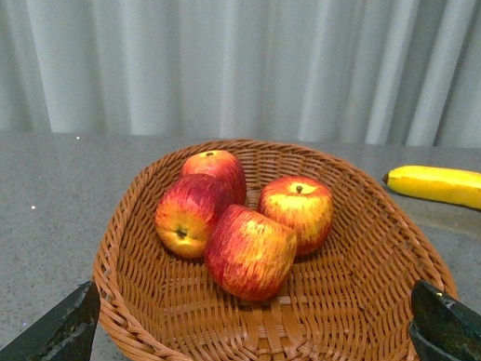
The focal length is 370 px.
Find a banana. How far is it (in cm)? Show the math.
Position in the image: (469, 189)
Endpoints: (447, 202), (455, 169)
Size in the image = sqrt((455 - 447)^2 + (202 - 169)^2) = 34 px
Real size ≈ 4.1 cm
Depth = focal length * real size / size in the image = 370 * 4.1 / 34 = 44.6 cm
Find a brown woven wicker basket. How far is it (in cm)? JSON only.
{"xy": [320, 353], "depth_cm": 24.9}
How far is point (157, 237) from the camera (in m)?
0.34
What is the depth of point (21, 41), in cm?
63.6
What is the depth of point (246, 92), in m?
0.64
